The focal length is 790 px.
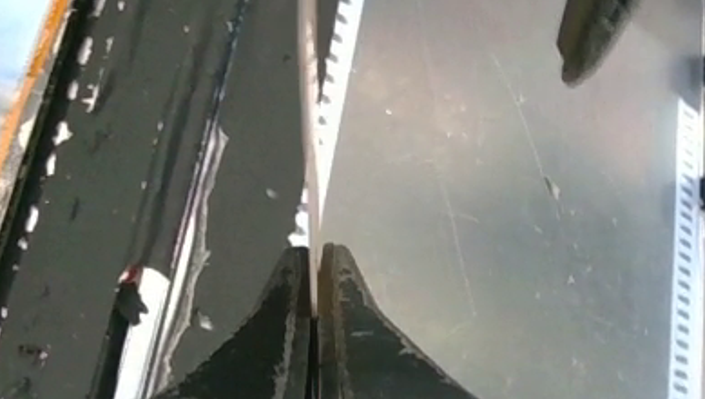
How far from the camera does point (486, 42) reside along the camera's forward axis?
464 millimetres

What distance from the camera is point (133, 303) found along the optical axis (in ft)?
0.963

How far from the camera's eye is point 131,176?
298 millimetres

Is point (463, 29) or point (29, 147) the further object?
point (463, 29)

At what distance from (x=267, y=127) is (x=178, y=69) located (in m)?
0.047

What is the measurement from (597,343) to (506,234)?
11.0 centimetres

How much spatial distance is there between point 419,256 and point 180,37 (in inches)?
6.48

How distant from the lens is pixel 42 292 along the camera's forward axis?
0.271 metres

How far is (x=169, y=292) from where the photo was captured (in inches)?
11.93

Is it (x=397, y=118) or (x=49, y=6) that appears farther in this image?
(x=397, y=118)

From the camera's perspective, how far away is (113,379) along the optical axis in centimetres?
28.5

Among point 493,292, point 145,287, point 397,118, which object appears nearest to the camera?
point 145,287

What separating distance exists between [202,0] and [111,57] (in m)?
0.051

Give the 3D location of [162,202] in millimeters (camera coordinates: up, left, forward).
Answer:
(-1, 75, 306)

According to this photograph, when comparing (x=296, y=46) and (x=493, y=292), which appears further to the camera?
(x=493, y=292)

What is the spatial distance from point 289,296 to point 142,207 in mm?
200

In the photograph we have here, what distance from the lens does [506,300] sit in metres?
0.448

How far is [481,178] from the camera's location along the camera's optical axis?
445 mm

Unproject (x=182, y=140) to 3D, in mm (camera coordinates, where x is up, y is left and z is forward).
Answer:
(24, 69, 315)

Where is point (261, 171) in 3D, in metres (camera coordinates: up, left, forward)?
(0.012, 0.039, 0.338)

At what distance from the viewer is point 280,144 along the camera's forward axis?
346 mm

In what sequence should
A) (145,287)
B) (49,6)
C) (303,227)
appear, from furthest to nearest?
(303,227), (145,287), (49,6)

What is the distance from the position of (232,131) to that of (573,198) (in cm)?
26.5
